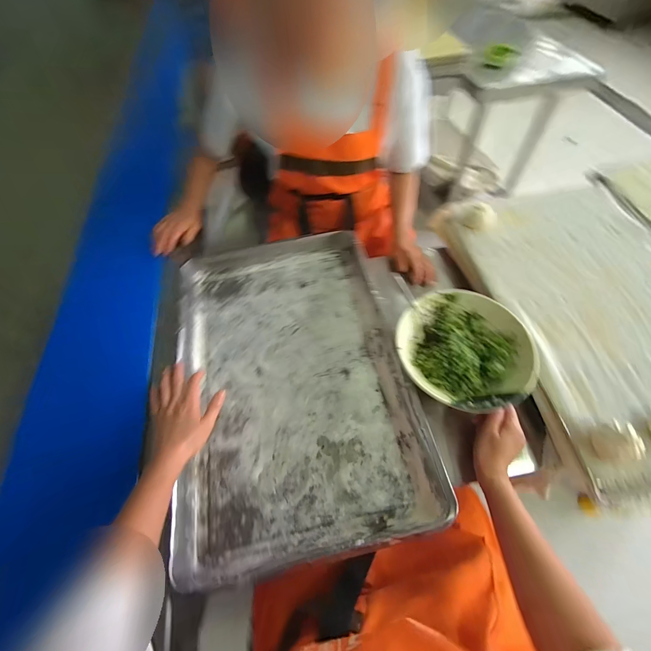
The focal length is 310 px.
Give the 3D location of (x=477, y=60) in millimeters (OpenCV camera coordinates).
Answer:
(555, -968, 1134)

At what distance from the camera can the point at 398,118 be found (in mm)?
631

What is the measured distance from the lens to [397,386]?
53.3 centimetres

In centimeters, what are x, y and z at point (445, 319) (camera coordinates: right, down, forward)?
(22.6, -1.0, 58.8)

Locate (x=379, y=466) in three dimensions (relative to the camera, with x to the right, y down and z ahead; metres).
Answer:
(0.083, 0.219, 0.486)

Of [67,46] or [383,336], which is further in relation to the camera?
[67,46]

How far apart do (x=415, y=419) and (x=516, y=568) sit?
202 millimetres

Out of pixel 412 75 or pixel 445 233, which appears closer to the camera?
pixel 412 75

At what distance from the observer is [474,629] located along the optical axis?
1.267ft

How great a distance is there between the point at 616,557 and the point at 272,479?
166.9cm

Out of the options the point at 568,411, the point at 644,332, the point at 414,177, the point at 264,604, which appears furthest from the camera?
the point at 414,177

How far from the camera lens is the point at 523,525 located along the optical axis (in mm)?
395

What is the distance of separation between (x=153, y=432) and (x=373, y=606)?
1.256 feet

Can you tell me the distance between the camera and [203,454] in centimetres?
51.3

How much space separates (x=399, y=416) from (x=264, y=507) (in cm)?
25.0

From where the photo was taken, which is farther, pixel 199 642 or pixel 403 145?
pixel 403 145

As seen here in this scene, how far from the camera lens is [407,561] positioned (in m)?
0.462

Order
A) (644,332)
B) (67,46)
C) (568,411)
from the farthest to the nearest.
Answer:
(67,46) > (644,332) > (568,411)

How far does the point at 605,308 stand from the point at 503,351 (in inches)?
9.61

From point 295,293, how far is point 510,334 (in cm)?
42.1

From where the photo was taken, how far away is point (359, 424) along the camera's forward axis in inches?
20.63

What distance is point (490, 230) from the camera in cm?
66.9

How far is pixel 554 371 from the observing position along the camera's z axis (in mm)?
510
